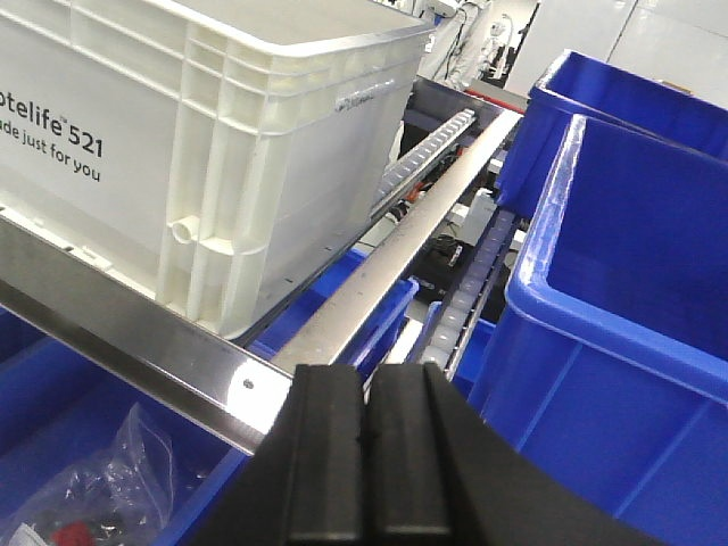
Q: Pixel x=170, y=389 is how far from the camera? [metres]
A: 0.364 m
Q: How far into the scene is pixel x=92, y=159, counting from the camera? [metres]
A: 0.411 m
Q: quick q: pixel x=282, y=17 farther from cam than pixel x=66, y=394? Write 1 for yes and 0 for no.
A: 0
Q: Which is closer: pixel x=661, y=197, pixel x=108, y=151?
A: pixel x=108, y=151
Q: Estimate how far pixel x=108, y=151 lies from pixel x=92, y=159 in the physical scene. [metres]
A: 0.020 m
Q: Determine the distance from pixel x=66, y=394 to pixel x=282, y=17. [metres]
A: 0.635 m
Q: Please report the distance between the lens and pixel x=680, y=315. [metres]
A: 0.661 m
